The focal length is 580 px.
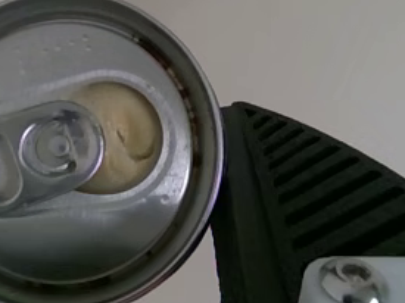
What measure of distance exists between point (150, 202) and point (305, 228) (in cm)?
2.8

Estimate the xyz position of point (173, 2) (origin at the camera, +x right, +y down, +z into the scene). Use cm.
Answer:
(-1.5, -7.8, 29.4)

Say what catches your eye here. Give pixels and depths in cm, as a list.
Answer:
- can (70, 150): 9.5 cm

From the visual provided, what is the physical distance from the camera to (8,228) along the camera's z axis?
9.8 cm

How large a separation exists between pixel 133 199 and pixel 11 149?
0.90 inches

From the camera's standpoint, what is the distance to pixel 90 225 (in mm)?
101

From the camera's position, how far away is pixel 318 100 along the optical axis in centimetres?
30.5

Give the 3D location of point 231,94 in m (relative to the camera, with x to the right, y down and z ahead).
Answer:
(0.014, -0.029, 0.294)

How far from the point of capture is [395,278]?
2.95 inches

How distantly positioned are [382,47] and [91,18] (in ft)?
0.785

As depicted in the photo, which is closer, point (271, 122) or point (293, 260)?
point (293, 260)

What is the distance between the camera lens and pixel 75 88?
0.103 metres

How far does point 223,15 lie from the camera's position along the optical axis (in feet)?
0.981

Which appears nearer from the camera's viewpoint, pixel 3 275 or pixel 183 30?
pixel 3 275

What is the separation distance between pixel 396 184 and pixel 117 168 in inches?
1.77

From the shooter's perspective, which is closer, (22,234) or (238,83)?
(22,234)

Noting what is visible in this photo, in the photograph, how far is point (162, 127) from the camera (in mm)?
105

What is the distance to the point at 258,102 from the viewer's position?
297 millimetres
